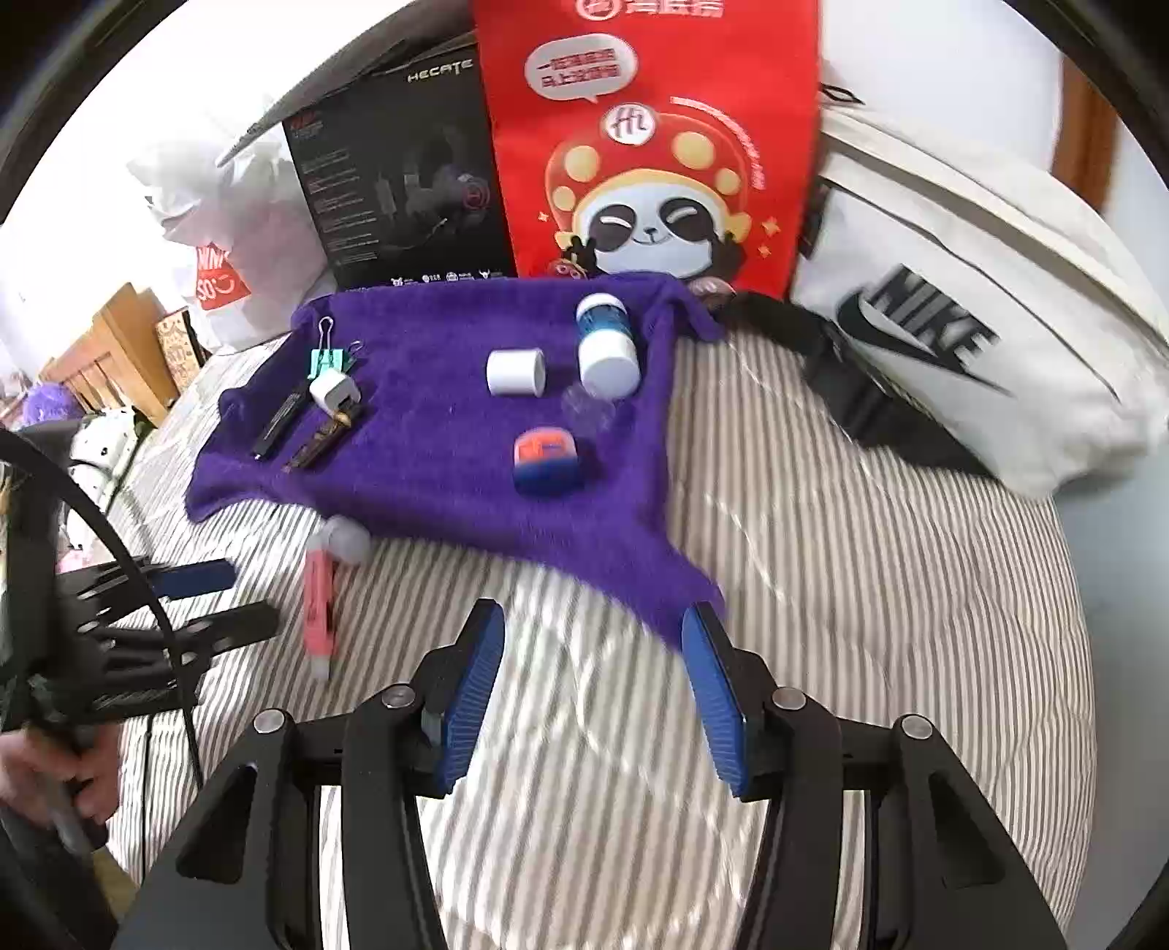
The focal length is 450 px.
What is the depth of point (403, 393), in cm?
30.0
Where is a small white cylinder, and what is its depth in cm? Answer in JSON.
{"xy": [513, 370], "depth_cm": 26.8}
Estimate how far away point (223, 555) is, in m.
0.237
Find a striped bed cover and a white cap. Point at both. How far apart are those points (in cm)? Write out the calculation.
Striped bed cover: pixel (890, 588), depth ≈ 19.8 cm
White cap: pixel (611, 374), depth ≈ 26.1 cm
Offset across the image ≈ 19.1 cm
Depth offset = 26.1 − 19.8 = 6.3 cm
Distance = √(offset across the image² + depth offset²) = √(19.1² + 6.3²) = 20.1 cm
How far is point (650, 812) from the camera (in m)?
0.152
